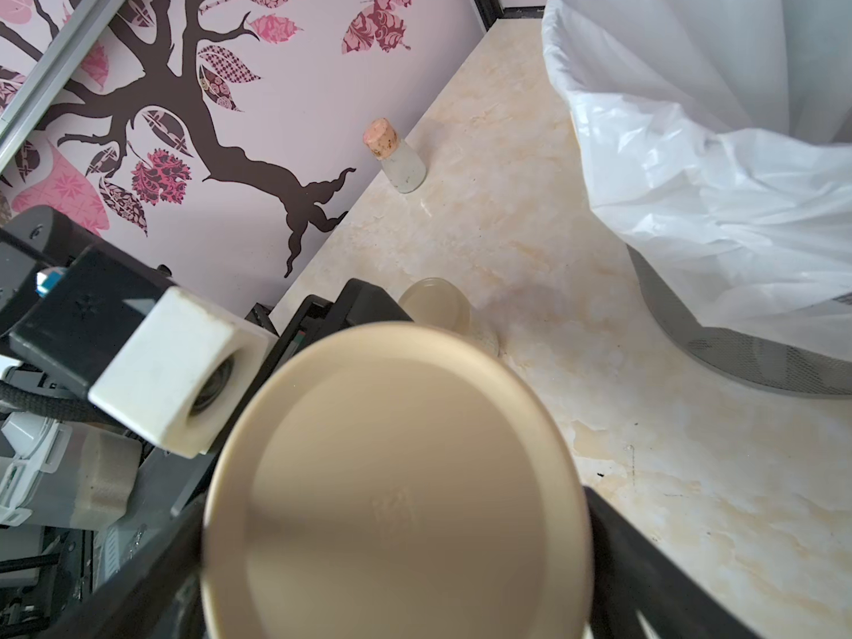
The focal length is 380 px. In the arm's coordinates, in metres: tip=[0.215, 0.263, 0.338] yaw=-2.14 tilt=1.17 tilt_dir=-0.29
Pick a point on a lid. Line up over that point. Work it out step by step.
Lid: at (398, 509)
Where the gripper would land: (397, 514)
Gap right in the picture ≈ 0.009 m
Gap up in the picture ≈ -0.001 m
Picture right, in the arm's axes = (cos(yaw), sin(yaw)) = (cos(-2.14), sin(-2.14)) = (-0.539, -0.842)
Picture up, in the arm's axes = (-sin(yaw), cos(yaw)) = (0.842, -0.539)
Move = gap right × picture right + gap up × picture up = 0.009 × (-0.539, -0.842) + (-0.001) × (0.842, -0.539) = (-0.006, -0.007) m
Goal = tip + move = (0.215, 0.263) + (-0.006, -0.007) = (0.209, 0.256) m
Distance to move = √((-0.006)² + (-0.007)²) = 0.009 m
Lined up before the move (within 0.02 m)? 0.009 < 0.02, so yes
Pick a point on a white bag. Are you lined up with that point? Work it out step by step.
White bag: at (700, 60)
Where the gripper would land: (397, 514)
Gap right in the picture ≈ 0.160 m
Gap up in the picture ≈ 0.253 m
Picture right, in the arm's axes = (cos(yaw), sin(yaw)) = (cos(-2.14), sin(-2.14)) = (-0.539, -0.842)
Picture up, in the arm's axes = (-sin(yaw), cos(yaw)) = (0.842, -0.539)
Move = gap right × picture right + gap up × picture up = 0.160 × (-0.539, -0.842) + 0.253 × (0.842, -0.539) = (0.127, -0.271) m
Goal = tip + move = (0.215, 0.263) + (0.127, -0.271) = (0.342, -0.008) m
Distance to move = √(0.127² + (-0.271)²) = 0.299 m
Lined up (within 0.02 m)? 0.299 ≥ 0.02, so no
